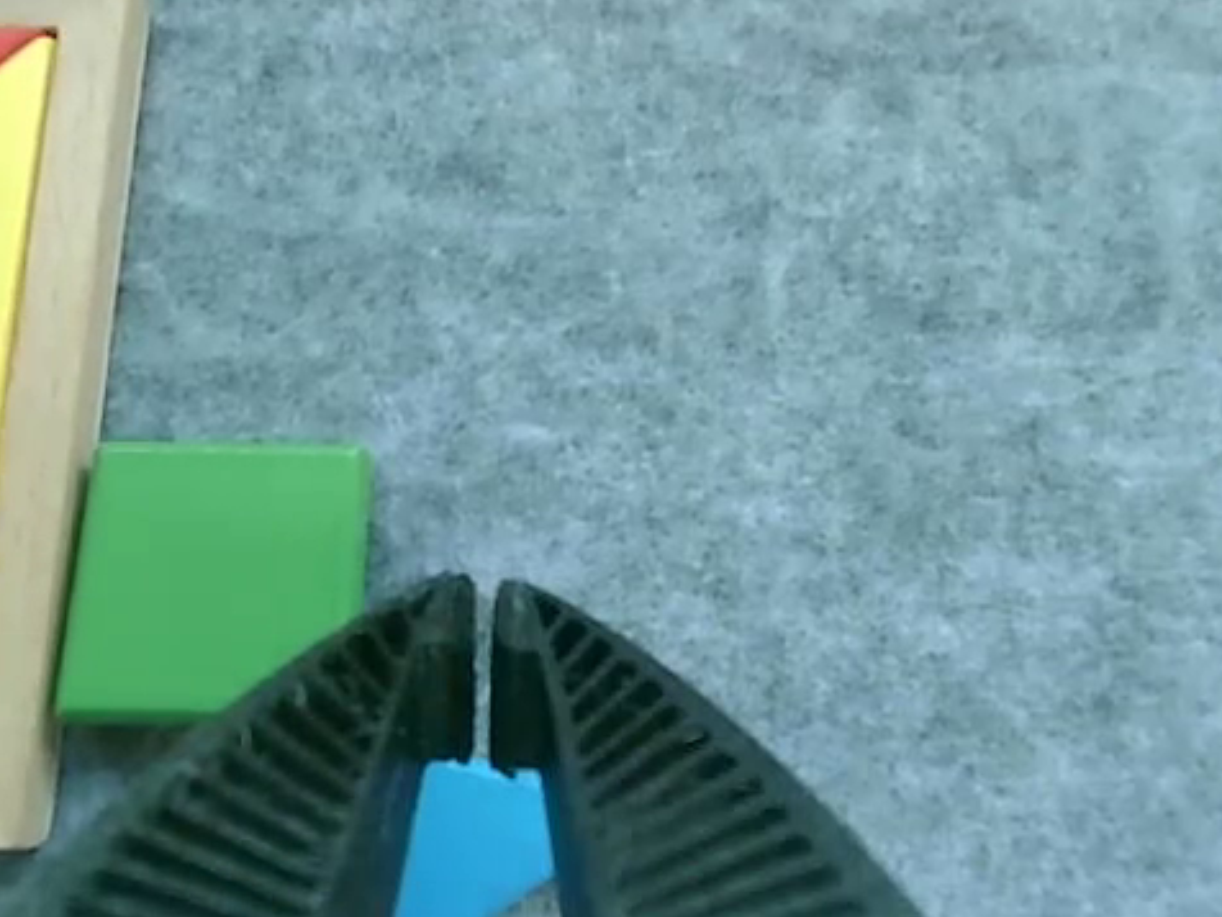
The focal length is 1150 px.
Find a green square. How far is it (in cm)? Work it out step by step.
Pixel: (214, 576)
Edges: (72, 582), (362, 586)
Apparent size = sqrt((362 - 72)**2 + (586 - 582)**2) = 290 px
Actual size ~ 3.6 cm
Depth = focal length * actual size / apparent size = 1150 * 3.6 / 290 = 14.3 cm
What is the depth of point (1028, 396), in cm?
16.0
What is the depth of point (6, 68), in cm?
16.6
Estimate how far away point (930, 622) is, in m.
0.15
